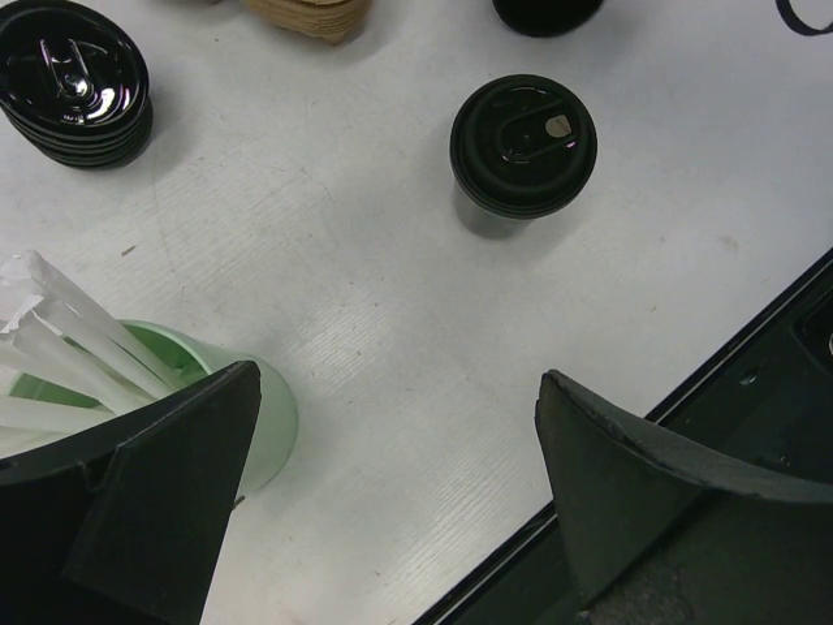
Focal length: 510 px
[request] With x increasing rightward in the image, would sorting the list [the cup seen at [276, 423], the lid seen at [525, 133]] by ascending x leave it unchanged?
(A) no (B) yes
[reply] (B)
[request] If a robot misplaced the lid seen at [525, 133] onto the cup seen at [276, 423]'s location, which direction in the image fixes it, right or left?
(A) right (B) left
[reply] (A)
